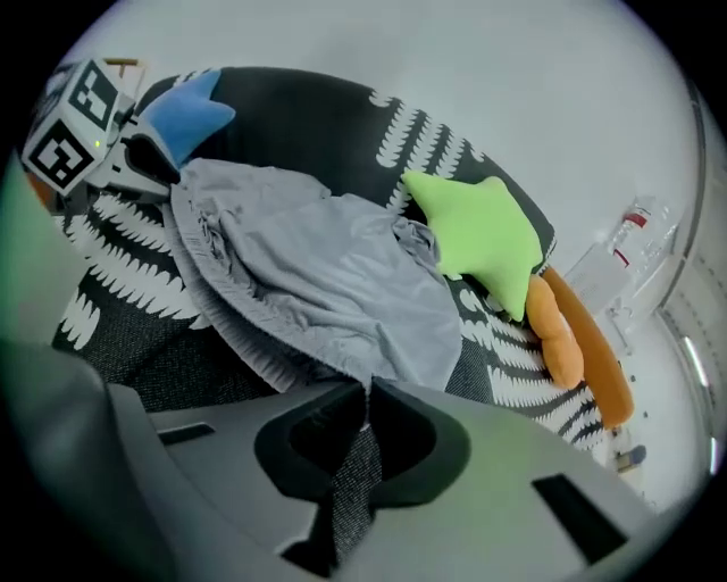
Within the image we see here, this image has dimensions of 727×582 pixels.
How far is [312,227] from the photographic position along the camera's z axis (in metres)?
0.225

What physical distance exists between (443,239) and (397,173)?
7.66 inches

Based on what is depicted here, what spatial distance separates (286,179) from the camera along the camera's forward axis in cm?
28.7

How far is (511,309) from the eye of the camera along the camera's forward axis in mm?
274

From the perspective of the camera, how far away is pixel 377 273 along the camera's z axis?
199mm

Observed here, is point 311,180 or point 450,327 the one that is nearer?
point 450,327

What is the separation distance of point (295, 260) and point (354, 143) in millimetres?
316

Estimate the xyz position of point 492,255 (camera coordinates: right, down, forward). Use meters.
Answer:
(0.220, -0.064, 0.259)

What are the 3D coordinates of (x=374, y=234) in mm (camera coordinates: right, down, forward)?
(12, -85, 251)

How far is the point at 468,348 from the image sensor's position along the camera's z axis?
0.165 meters

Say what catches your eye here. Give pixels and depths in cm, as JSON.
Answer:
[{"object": "shorts", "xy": [329, 273], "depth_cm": 17.4}]

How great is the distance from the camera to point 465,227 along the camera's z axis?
10.44 inches

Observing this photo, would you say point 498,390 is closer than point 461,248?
Yes

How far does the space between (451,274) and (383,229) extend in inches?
5.42

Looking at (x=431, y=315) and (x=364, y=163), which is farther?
(x=364, y=163)

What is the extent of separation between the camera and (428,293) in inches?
7.81

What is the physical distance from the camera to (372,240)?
0.240 m

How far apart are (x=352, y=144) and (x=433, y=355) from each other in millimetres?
411
